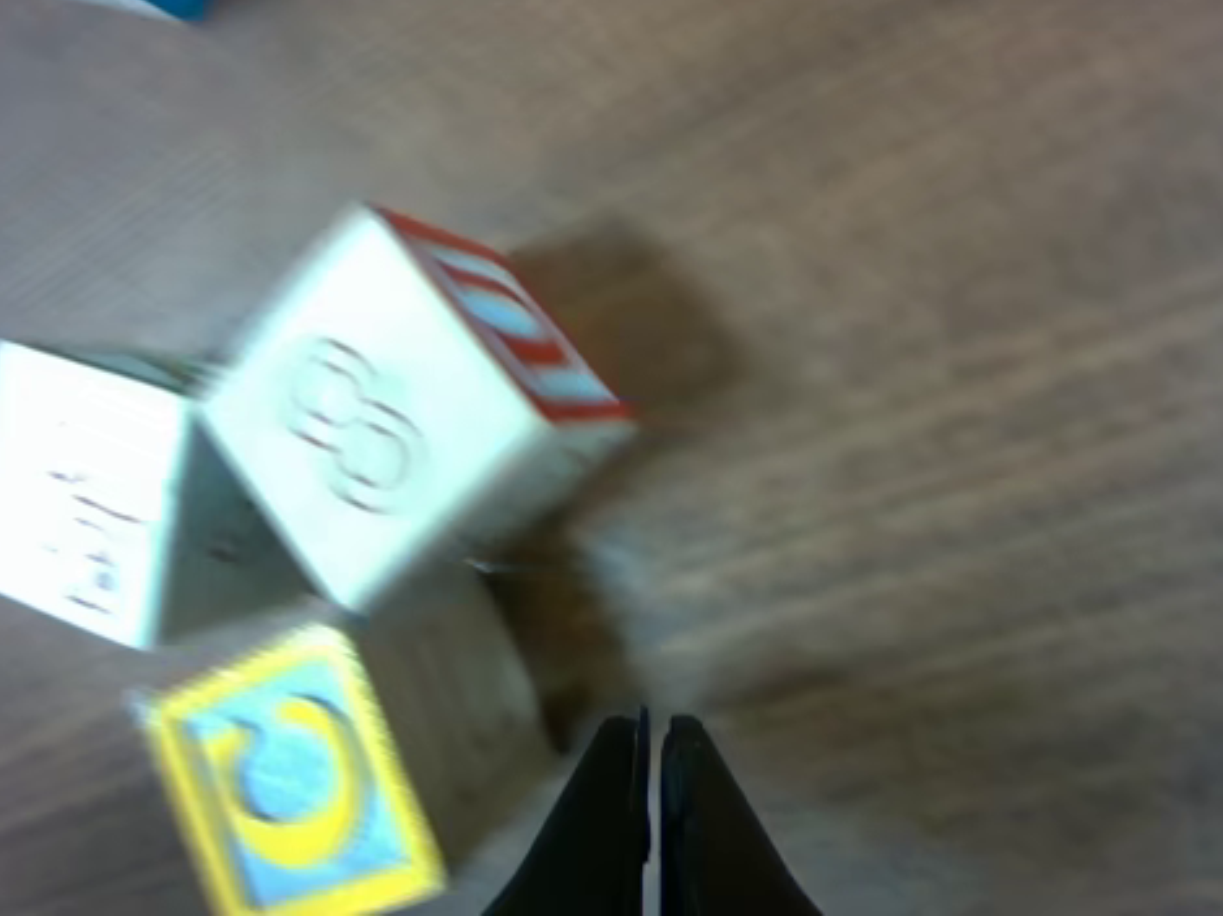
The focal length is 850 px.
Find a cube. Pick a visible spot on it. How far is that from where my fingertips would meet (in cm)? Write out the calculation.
Where the fingertips would meet: pixel (650, 756), depth ~ 9.5 cm
Cube: pixel (415, 417), depth ~ 8.2 cm
Forward = object depth - fingertip depth = 8.2 - 9.5 = -1.3 cm
Right of the fingertips ~ -2.3 cm
Down from the fingertips ~ -3.8 cm
Total distance = sqrt(forward**2 + right**2 + down**2) = sqrt((-1.3)**2 + (-2.3)**2 + (-3.8)**2) = 4.6 cm
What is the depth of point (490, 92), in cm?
11.1
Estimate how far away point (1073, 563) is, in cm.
9.2
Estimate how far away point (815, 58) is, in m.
0.10
